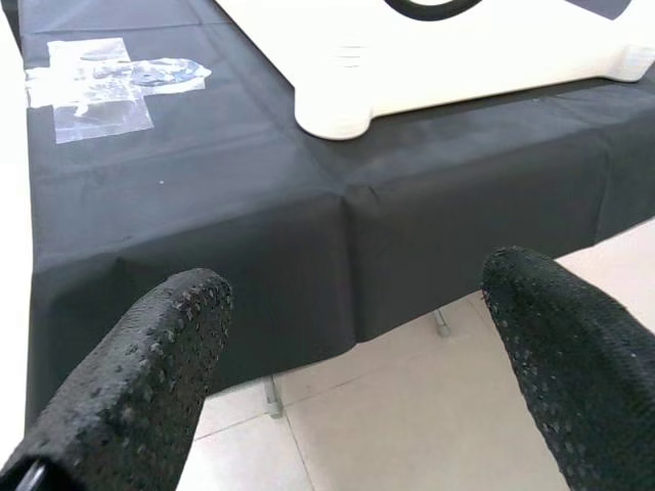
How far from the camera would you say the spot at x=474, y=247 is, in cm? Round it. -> Its depth is about 29 centimetres.
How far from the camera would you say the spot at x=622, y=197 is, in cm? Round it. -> Its depth is about 36 centimetres.
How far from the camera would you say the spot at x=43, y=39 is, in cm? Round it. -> Its depth is about 33 centimetres.
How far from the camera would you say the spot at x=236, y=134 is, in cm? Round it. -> Its depth is about 27 centimetres.
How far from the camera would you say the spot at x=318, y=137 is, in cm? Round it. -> Its depth is about 27 centimetres.
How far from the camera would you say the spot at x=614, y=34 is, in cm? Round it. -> Its depth is about 38 centimetres.
